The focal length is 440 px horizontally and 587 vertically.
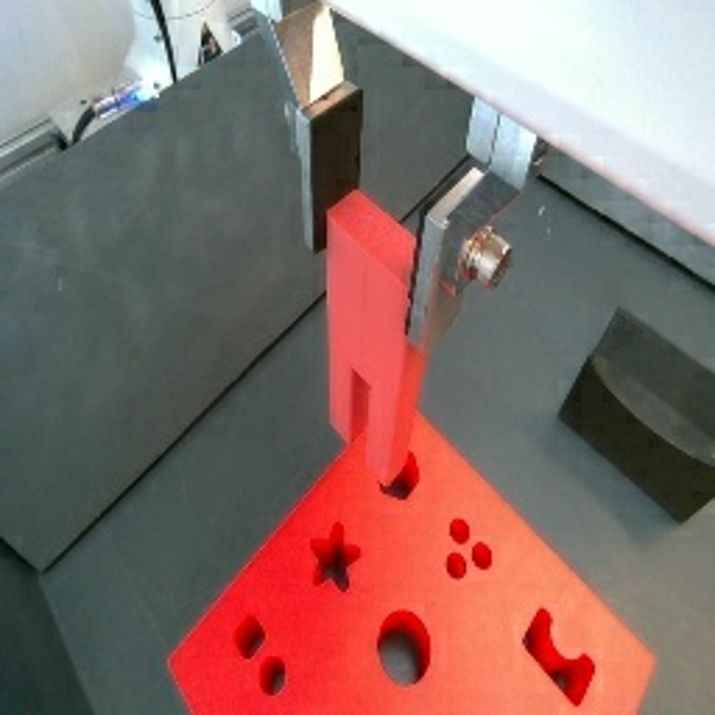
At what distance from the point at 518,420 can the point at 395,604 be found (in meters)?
0.20

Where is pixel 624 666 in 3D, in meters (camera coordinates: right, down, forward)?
(0.178, 0.148, 0.280)

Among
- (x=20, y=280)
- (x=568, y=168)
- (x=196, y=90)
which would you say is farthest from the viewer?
(x=568, y=168)

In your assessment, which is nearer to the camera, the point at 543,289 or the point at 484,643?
the point at 484,643

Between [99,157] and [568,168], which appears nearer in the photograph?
[99,157]

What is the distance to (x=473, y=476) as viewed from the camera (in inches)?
13.41

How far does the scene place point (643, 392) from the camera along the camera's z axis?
0.42 metres

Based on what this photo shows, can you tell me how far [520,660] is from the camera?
0.928 feet

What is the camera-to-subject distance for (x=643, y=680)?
276mm

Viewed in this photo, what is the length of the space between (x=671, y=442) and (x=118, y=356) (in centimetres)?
46.4

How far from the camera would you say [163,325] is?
0.40 m

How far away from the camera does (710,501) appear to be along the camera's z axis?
0.38 m

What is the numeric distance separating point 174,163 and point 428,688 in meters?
0.38

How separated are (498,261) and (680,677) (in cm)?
35.1

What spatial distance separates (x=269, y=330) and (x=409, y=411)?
0.30 metres

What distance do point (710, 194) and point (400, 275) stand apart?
0.09 m

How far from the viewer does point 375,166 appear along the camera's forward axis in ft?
1.64

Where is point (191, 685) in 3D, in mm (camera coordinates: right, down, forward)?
(-102, 158, 281)

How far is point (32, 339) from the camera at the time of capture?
13.67 inches

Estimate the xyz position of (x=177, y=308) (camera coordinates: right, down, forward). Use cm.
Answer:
(-16.1, -3.7, 41.0)

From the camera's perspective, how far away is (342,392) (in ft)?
0.68

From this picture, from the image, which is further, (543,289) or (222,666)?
(543,289)

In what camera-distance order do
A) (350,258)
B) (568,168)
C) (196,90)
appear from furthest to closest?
(568,168) > (196,90) > (350,258)
